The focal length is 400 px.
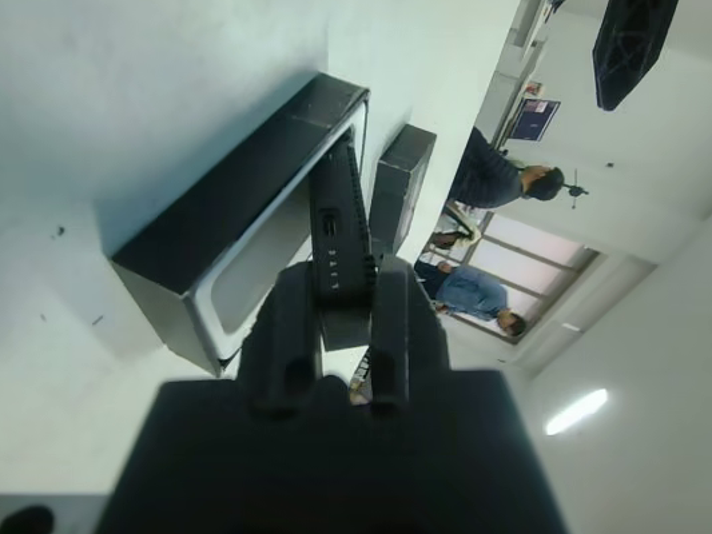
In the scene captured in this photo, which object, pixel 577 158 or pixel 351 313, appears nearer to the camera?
pixel 351 313

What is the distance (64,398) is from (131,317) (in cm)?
2.6

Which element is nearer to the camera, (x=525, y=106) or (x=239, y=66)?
(x=239, y=66)

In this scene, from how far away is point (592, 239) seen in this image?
4236mm

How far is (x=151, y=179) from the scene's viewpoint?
9.7 cm

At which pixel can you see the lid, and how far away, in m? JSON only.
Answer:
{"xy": [398, 187], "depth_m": 0.290}

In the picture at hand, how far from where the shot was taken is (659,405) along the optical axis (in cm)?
320.3

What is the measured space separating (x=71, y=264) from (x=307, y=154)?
0.233 feet

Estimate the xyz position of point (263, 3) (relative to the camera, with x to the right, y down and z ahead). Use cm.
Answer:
(-2.5, -7.2, 11.0)

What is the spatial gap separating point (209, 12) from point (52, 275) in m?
0.070

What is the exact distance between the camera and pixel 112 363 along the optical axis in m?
0.110

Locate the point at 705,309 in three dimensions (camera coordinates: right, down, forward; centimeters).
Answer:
(279.0, 33.7, 320.4)

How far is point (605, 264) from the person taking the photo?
432.6cm

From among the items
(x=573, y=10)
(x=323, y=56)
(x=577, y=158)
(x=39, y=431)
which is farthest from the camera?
(x=577, y=158)

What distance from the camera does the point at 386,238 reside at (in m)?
0.330

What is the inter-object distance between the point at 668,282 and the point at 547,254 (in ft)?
4.401

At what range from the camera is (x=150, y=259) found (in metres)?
0.094

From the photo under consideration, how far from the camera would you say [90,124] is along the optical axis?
0.077 m
